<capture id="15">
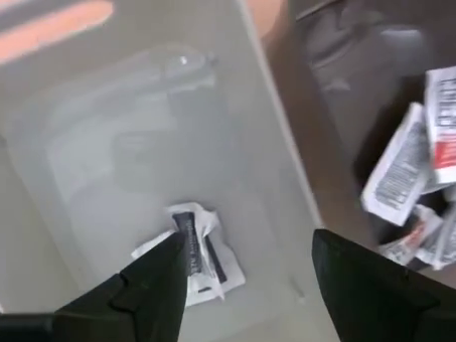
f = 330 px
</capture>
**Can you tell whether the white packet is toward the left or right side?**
right

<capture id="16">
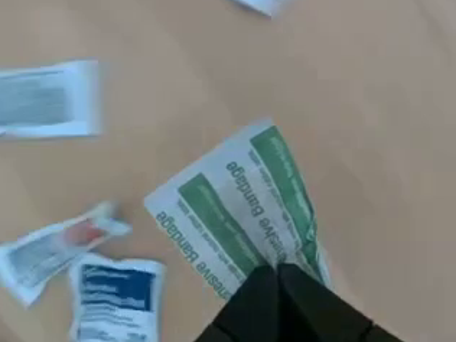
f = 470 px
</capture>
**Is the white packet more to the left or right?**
left

